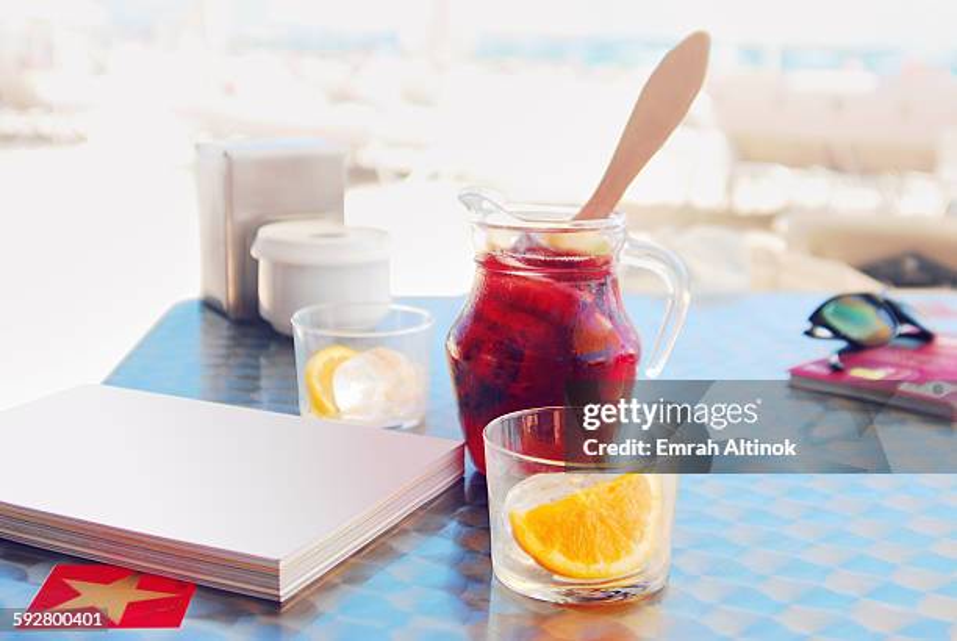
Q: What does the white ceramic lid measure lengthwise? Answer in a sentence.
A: The length of the white ceramic lid is about 9.6 cm.
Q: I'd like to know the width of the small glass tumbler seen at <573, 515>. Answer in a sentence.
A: The width across the small glass tumbler seen at <573, 515> works out to 7.6 cm.
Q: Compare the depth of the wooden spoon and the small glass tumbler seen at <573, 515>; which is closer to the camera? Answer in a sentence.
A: Of the wooden spoon and the small glass tumbler seen at <573, 515>, the shallower in depth is the small glass tumbler.
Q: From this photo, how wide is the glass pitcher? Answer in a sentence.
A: Side to side, the width of the glass pitcher is about 12.5 cm.
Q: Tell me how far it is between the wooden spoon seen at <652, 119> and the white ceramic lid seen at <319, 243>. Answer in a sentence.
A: The distance separating the wooden spoon seen at <652, 119> and the white ceramic lid seen at <319, 243> is roughly 36.3 cm.
